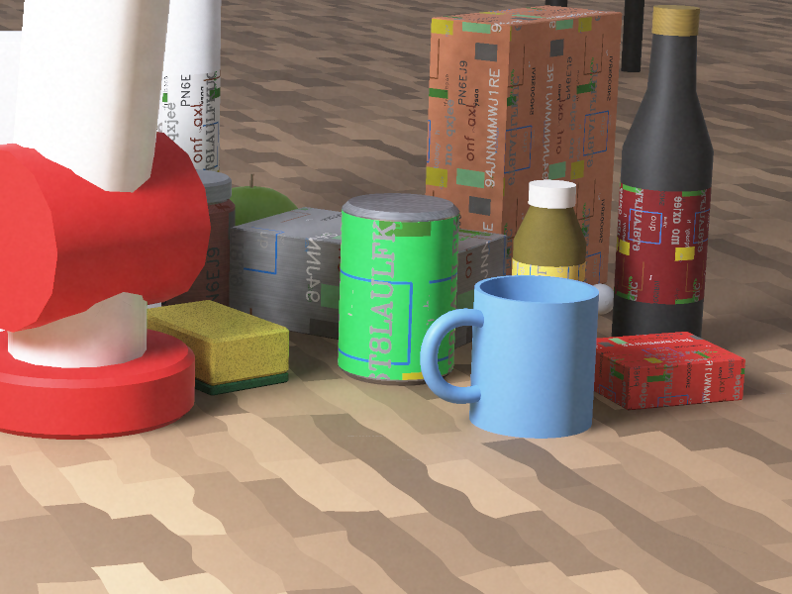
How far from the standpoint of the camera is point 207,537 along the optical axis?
100.2 centimetres

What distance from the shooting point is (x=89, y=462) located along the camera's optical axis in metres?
1.109

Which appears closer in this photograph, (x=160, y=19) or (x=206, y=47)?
(x=160, y=19)

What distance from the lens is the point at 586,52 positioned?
150.0cm

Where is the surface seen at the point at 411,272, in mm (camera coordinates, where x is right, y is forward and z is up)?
(9, 1258, 15)

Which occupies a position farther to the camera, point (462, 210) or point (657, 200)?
point (462, 210)

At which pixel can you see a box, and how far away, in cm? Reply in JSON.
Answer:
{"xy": [525, 117], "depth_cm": 144.5}

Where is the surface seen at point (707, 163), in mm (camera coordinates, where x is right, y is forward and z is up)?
(203, 1333, 87)

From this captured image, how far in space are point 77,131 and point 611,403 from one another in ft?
1.206

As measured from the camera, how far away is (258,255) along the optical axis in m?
1.404

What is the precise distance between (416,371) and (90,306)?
222 millimetres

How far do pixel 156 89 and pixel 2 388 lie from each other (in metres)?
0.189

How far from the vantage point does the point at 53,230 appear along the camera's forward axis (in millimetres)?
1110

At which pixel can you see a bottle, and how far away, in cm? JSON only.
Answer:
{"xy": [664, 191], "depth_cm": 132.6}

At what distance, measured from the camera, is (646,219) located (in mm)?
1333

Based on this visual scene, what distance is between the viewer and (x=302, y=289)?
4.564 feet

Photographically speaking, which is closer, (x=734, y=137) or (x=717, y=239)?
(x=717, y=239)

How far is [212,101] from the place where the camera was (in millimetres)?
1536

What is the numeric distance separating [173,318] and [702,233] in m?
0.350
